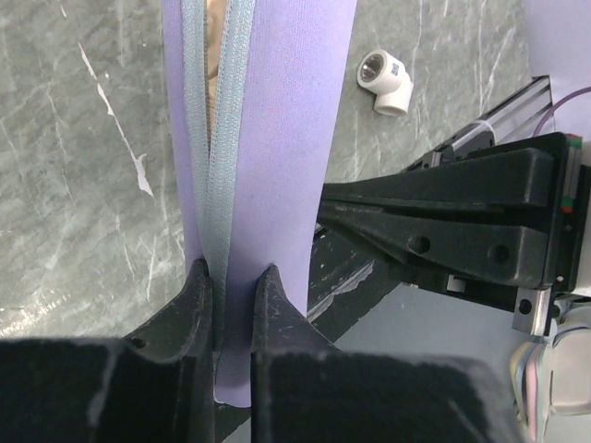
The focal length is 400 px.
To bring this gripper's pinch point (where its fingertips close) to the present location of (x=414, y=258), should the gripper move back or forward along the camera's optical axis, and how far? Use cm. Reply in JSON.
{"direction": "forward", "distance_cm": 5.8}

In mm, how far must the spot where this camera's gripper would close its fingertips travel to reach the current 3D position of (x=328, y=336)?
298

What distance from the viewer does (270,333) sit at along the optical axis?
8.5cm

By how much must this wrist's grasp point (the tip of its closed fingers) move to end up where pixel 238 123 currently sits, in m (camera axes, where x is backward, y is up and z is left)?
(0.039, 0.046, -0.004)

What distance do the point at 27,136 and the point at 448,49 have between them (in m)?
0.47

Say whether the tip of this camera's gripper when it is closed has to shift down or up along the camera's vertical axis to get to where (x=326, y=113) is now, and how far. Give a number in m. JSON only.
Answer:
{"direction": "up", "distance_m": 0.053}

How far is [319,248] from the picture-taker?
0.41m

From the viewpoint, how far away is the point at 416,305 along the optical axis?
51.5cm

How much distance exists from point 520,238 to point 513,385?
676mm

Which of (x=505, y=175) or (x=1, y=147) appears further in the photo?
(x=1, y=147)

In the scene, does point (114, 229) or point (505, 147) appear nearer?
point (505, 147)

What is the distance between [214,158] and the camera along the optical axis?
4.48 inches

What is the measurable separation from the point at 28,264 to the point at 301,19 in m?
0.24

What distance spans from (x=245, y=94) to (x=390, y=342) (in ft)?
1.46

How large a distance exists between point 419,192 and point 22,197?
24.1cm

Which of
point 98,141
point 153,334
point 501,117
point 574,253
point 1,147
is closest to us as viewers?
point 153,334

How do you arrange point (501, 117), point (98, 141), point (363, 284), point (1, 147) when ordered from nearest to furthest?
point (1, 147) < point (98, 141) < point (363, 284) < point (501, 117)

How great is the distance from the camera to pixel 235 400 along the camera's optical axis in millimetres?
138

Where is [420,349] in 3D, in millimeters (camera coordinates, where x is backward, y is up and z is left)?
(-534, -167, -162)

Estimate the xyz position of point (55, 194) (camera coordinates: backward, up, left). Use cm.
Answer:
(-25.6, 1.8, 16.2)

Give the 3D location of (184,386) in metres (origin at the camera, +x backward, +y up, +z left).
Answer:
(-0.064, -0.027, 0.019)

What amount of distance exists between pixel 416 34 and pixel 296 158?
40.7cm

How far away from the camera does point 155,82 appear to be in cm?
28.8

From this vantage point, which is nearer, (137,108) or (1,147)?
(1,147)

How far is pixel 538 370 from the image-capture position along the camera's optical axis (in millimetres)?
649

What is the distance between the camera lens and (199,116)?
0.12m

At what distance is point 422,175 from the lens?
0.607ft
